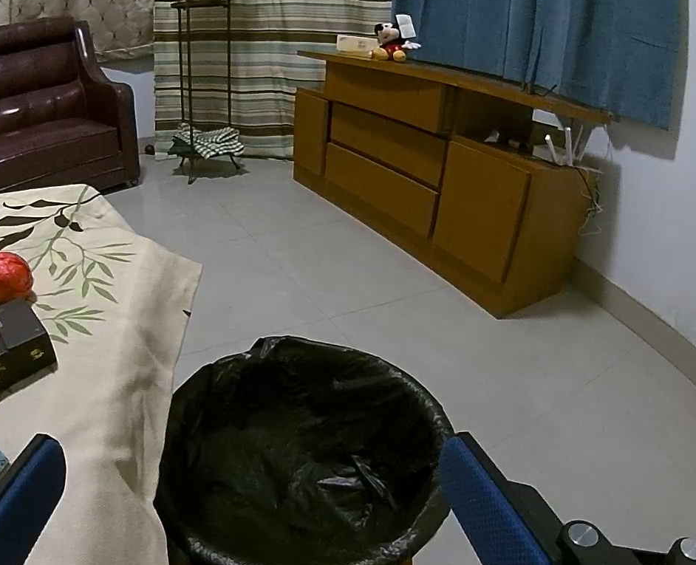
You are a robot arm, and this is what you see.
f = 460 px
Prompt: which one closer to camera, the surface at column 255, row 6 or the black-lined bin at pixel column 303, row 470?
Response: The black-lined bin at pixel column 303, row 470

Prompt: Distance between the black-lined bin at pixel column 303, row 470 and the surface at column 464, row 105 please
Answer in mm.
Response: 1252 millimetres

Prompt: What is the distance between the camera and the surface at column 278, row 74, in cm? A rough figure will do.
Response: 227 centimetres

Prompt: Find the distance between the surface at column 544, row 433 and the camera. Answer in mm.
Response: 1003 millimetres

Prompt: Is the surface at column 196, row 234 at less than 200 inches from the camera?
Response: Yes

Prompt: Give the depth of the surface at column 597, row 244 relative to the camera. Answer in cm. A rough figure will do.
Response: 155 centimetres

